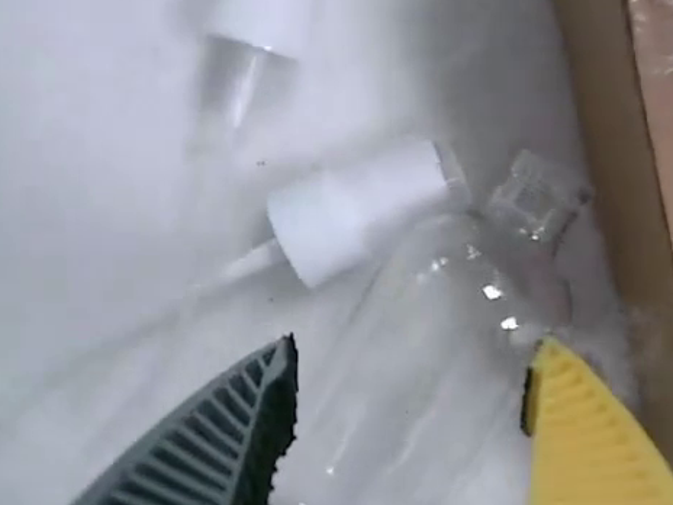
What's the depth to the spot at pixel (9,51) in millimetres? Roughly is fine.
Answer:
167
Distance from camera to the spot at pixel (3,61): does it exceed 400 mm?
Answer:
no
The spot at pixel (337,105) is how far from the camera in millimetres? Roughly is fine.
Answer:
160
does the spot at pixel (582,121) sit further than 270 mm away from the lens
Answer:
no
